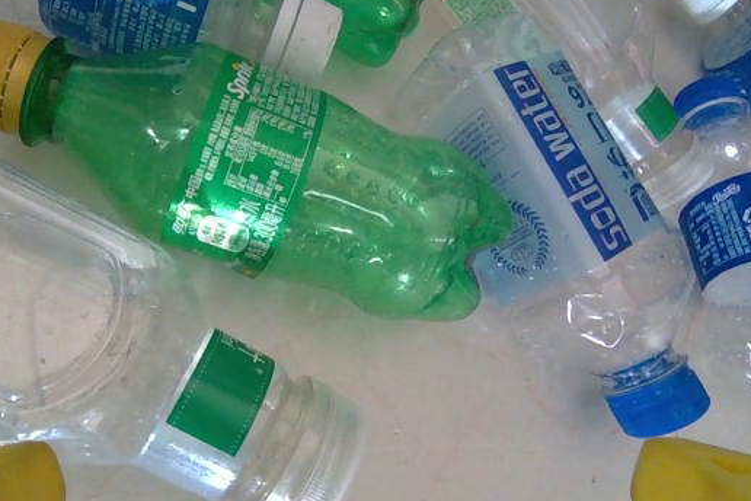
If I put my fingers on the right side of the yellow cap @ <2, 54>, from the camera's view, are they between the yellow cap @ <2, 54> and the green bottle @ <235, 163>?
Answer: Yes.
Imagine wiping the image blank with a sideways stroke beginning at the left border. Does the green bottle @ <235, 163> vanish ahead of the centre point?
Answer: Yes.
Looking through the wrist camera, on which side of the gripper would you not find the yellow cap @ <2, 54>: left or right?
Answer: Right.
